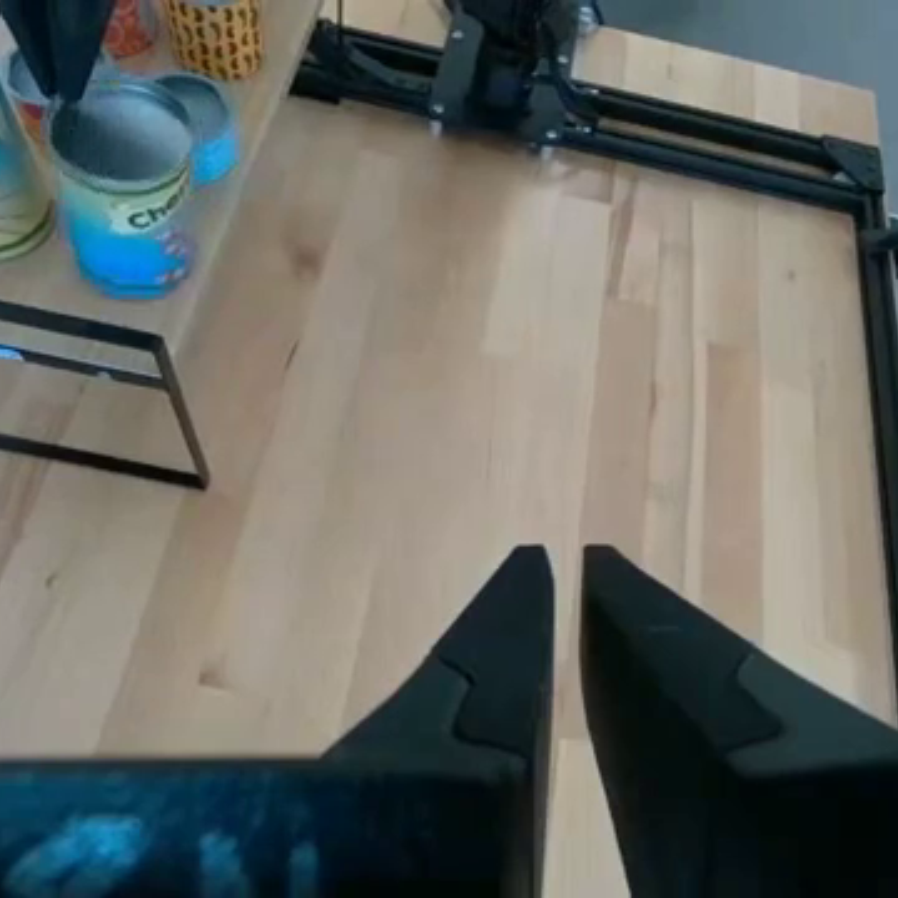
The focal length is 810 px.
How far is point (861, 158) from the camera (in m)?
0.798
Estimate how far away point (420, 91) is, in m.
0.756
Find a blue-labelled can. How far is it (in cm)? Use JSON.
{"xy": [215, 125], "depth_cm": 49.6}
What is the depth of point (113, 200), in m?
0.391
